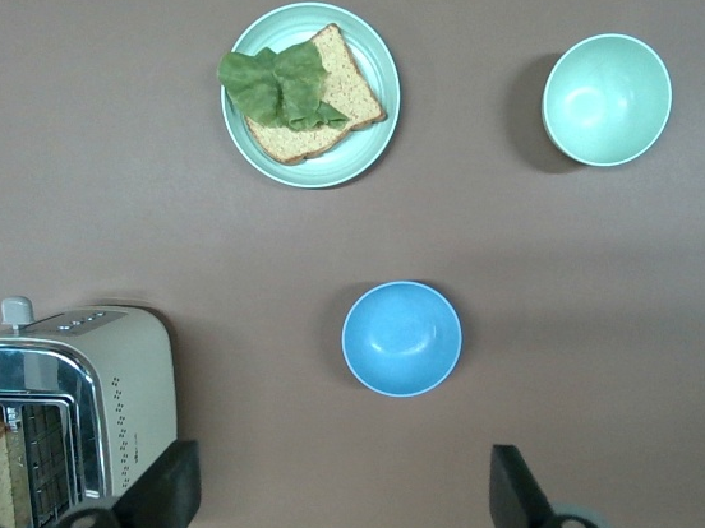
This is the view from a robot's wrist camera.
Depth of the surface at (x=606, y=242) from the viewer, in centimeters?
That's 58.0 centimeters.
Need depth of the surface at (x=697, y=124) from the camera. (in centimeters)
It's 55.9 centimeters away.
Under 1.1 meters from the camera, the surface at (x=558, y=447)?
Yes.
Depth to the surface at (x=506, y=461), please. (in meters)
Close to 0.132 meters.
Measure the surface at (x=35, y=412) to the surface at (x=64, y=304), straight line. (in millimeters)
Straight line: 193 millimeters.
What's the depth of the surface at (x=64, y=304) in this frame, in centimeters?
62.8 centimeters.
